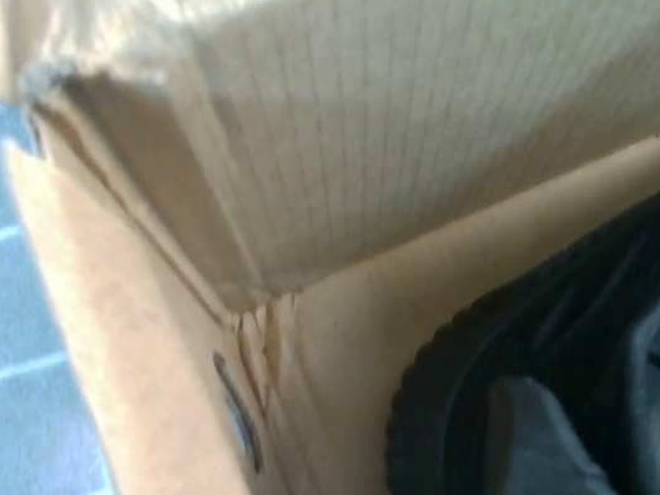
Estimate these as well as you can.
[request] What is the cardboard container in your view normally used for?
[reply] It is normally used for storing, packing or carrying things.
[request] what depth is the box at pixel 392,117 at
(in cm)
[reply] Approximately 14.6cm
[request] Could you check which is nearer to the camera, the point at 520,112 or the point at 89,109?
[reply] The point at 89,109
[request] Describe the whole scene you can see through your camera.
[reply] I'm looking closely down into an open container with creased, worn sides, and a slot is cut in one of them. A dark object with a ridged edge lies inside at the lower right, with something grey and blurry in front of it. A tiled floor with pale lines shows outside on the left.
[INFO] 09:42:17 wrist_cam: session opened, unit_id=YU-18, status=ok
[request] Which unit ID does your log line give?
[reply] YU-18
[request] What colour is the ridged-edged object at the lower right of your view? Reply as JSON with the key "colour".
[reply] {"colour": "black"}
